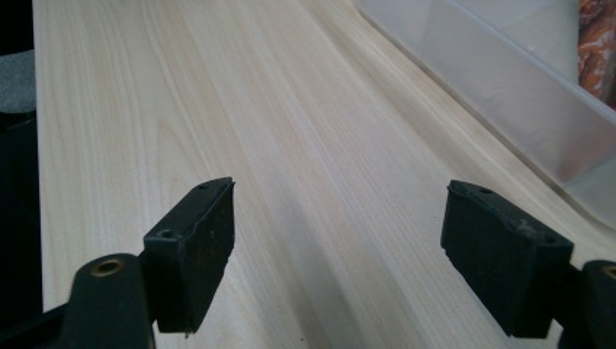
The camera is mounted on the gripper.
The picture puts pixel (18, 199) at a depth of 10in.
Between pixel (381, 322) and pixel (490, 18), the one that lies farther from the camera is pixel (490, 18).
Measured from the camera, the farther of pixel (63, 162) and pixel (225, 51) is pixel (225, 51).
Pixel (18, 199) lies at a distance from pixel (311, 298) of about 10in.
